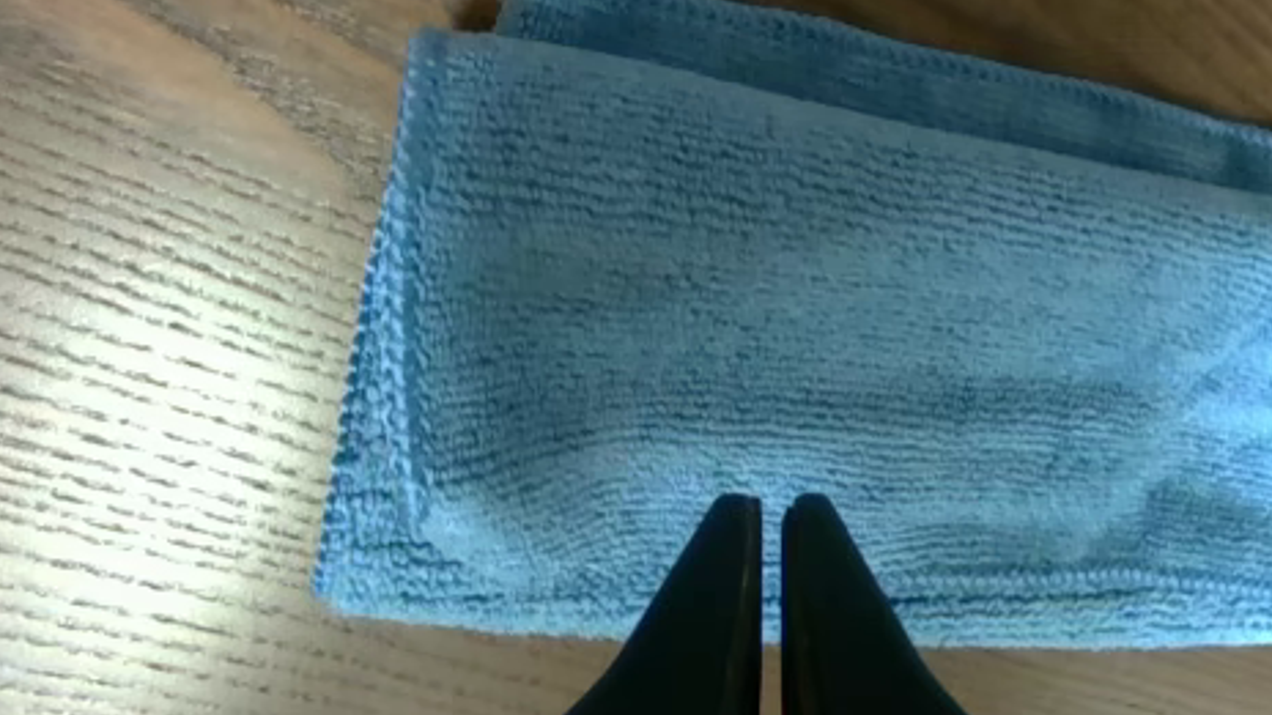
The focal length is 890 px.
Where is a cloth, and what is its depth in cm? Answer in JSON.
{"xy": [1152, 352], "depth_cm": 18.0}
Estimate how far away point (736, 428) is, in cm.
15.9
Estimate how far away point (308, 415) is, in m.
0.146
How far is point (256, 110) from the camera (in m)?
0.135
